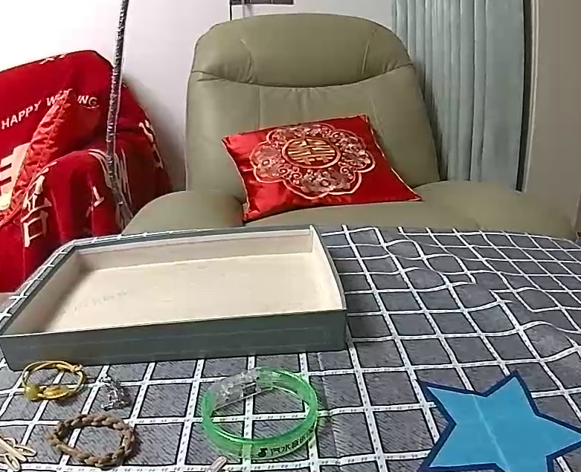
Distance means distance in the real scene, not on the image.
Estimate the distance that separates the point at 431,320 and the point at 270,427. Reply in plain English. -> Roughly 0.192 m.
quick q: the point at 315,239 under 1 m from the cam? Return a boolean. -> True
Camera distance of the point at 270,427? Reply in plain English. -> That's 0.271 m.
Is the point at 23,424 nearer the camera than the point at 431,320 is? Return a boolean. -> True
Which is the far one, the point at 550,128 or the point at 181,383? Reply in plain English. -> The point at 550,128 is further away.
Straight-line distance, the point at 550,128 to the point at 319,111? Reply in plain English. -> Close to 0.720 m.
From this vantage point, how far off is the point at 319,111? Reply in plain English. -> It's roughly 1.402 m from the lens.
